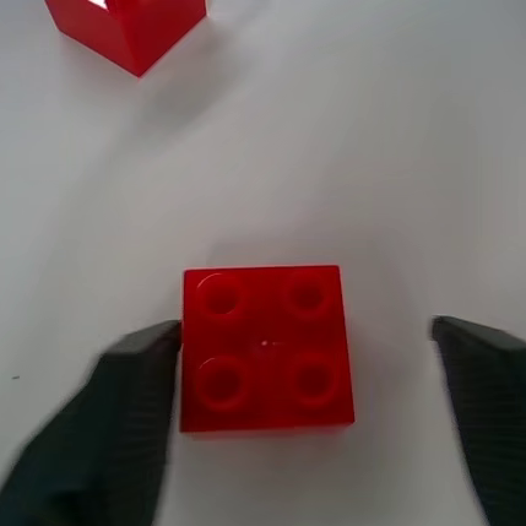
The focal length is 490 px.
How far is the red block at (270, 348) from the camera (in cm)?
9.2
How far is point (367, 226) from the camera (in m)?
0.121
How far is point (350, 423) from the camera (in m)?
0.086
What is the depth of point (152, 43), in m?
0.132
